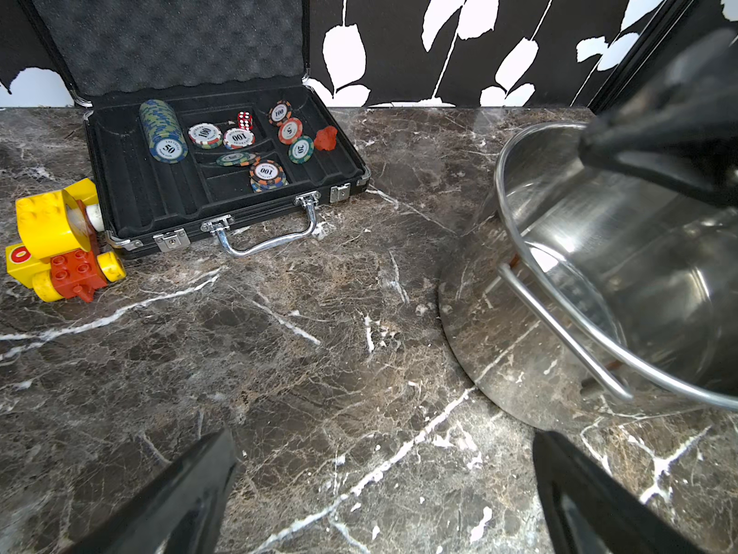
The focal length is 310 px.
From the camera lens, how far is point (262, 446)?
0.896ft

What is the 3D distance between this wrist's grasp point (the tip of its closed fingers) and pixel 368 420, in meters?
0.21

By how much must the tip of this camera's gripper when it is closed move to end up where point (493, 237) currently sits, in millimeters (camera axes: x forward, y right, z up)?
(136, 92, 76)

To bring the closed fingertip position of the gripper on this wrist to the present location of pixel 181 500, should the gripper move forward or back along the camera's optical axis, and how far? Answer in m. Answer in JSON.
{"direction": "back", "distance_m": 0.021}

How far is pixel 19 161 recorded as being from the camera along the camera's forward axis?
37.2 cm

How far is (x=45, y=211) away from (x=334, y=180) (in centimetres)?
26.7

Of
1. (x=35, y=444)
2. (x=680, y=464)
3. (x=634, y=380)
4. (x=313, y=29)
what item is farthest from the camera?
(x=313, y=29)

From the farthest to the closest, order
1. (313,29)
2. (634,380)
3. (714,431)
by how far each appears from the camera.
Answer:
(313,29)
(714,431)
(634,380)

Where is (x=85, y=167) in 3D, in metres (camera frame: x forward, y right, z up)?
(0.383, -0.339, 0.123)

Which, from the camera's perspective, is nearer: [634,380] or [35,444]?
[634,380]

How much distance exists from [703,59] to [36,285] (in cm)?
46.8

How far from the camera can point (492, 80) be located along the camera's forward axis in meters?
0.62

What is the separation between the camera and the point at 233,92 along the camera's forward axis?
1.442 ft

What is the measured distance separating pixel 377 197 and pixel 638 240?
326mm

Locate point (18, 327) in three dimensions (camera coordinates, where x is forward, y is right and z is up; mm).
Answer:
(288, -309, -42)

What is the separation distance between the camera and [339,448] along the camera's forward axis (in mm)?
281

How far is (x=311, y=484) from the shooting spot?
0.871ft

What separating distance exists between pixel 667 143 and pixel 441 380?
0.844 ft

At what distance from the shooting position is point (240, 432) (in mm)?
276

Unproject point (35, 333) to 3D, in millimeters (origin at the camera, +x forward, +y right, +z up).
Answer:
(288, -293, -46)

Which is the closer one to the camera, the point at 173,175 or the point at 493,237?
the point at 493,237

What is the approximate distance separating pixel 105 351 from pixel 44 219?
11.5 cm

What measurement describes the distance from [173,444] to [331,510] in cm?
13.9

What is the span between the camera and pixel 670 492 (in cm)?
30.8

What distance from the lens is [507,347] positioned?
0.809ft

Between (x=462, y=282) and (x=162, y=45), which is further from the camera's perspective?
(x=162, y=45)

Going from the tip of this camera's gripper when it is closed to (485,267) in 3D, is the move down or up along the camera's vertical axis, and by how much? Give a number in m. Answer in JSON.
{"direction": "up", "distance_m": 0.056}
